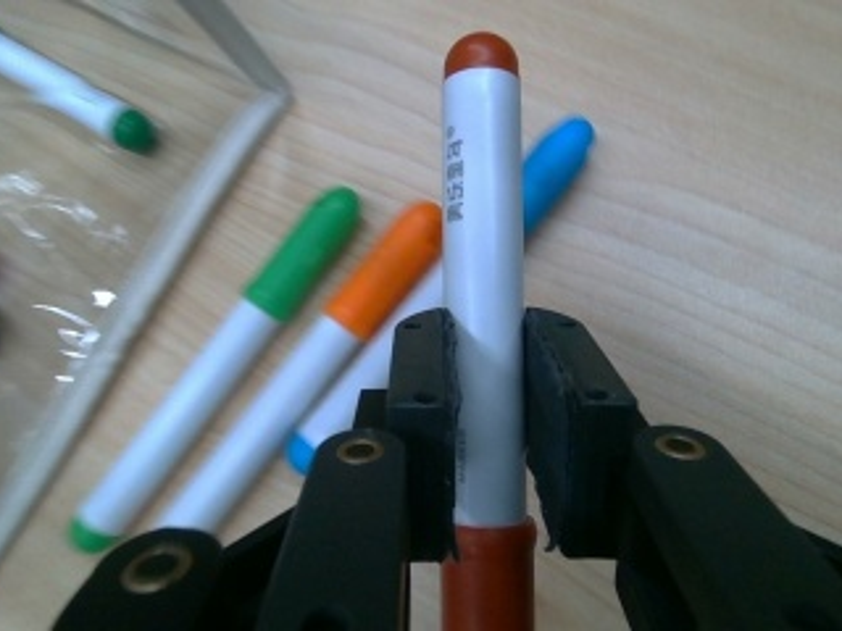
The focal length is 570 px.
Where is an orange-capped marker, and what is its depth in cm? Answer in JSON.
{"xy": [403, 256], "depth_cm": 17.7}
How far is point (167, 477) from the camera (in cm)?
18.0
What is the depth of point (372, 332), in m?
0.176
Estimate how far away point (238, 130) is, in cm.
20.3
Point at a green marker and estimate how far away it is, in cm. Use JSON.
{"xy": [280, 287], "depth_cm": 17.6}
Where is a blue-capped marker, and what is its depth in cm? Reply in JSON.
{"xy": [551, 166], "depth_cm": 17.4}
